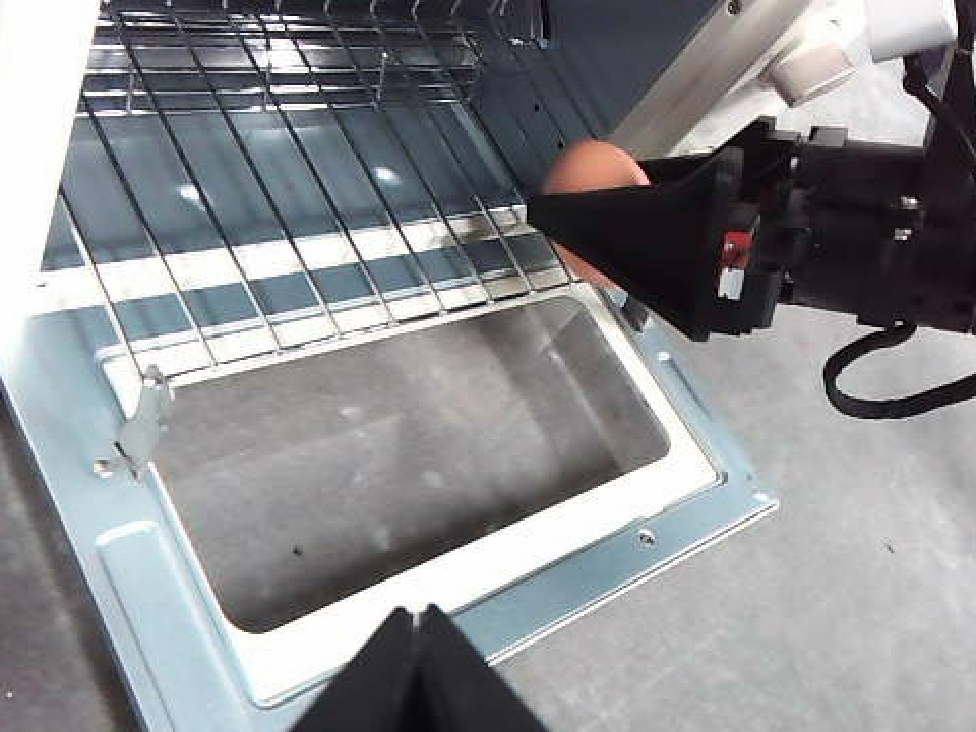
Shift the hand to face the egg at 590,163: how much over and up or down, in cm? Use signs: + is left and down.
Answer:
-7.0, -3.2
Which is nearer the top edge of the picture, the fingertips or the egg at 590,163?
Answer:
the egg at 590,163
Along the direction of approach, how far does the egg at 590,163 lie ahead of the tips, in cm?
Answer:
28.4
